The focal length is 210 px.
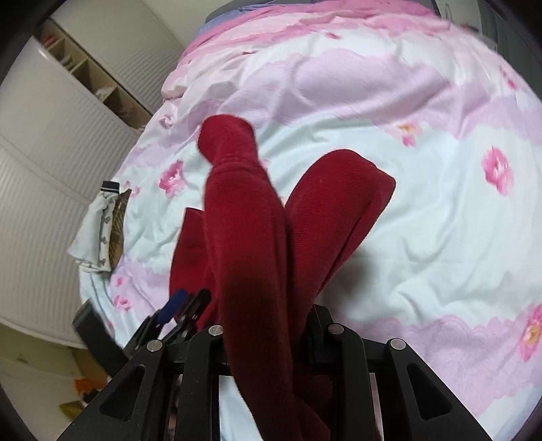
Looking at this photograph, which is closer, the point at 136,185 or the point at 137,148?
the point at 136,185

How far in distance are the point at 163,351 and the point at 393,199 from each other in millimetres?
254

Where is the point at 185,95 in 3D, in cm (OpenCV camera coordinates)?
(-23.5, -36.7, 42.8)

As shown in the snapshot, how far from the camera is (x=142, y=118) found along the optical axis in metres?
1.317

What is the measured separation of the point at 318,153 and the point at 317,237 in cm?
21.6

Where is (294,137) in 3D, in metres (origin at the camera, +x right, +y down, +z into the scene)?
(0.030, -0.140, 0.280)

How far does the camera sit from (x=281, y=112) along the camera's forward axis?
27.6 cm

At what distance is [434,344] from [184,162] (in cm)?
48.7

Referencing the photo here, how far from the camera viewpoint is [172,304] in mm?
237

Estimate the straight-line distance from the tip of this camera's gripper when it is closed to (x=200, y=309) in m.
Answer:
0.115

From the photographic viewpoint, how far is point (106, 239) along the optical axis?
0.424 m

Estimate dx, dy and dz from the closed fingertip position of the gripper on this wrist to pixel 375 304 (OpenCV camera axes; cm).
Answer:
(11.1, 4.1, 7.2)

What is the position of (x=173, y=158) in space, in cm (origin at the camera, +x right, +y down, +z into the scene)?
(-20.7, -15.4, 37.5)

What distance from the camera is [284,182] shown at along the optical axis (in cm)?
28.3

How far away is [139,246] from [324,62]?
1.730 ft

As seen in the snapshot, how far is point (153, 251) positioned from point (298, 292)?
1.300ft

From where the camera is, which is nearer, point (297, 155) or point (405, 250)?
point (405, 250)

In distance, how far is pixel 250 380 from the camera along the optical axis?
2.15 inches

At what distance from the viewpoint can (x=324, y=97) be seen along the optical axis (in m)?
0.247

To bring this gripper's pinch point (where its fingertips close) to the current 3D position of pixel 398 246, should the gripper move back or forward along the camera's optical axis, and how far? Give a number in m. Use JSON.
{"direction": "forward", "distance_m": 0.076}

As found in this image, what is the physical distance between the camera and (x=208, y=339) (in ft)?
0.226

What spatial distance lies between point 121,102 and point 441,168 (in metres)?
2.036

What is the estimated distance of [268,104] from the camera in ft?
0.915

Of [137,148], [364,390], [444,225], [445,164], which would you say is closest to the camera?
[364,390]

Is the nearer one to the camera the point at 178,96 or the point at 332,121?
the point at 332,121

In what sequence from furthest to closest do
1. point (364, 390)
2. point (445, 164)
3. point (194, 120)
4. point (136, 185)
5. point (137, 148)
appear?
point (137, 148)
point (136, 185)
point (194, 120)
point (445, 164)
point (364, 390)

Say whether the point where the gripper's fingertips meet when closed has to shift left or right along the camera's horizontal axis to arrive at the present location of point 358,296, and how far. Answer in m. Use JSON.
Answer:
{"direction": "right", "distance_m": 0.093}
